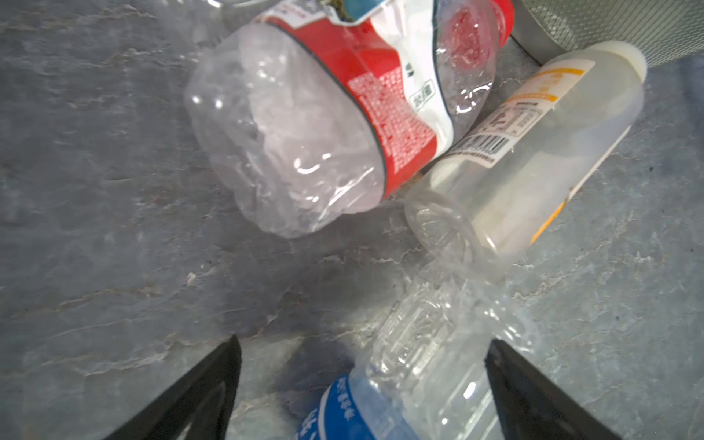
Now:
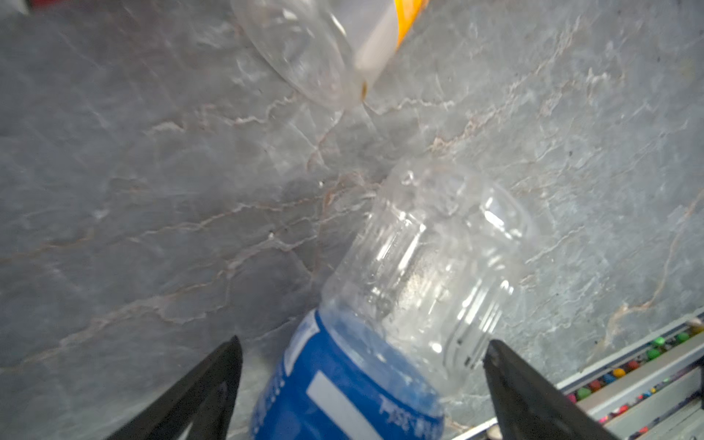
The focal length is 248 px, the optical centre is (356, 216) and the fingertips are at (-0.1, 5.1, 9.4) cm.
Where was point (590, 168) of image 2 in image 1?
[632, 333]
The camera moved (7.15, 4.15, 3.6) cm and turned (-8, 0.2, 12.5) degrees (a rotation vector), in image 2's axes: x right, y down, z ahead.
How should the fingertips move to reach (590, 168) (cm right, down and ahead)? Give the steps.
Same point in image 1: (632, 333)
Lens distortion: small, but non-square pixels can throw off triangulation
Depth ≈ 17.4 cm
Right of the camera ≈ 16.5 cm
Down from the camera ≈ -3.2 cm
From the fingertips = (right, down, depth) − fingertips = (16.5, -3.2, 17.4) − (-0.1, 5.1, 9.4) = (16.6, -8.3, 8.0) cm
Would the fingertips close on that exact spot? no
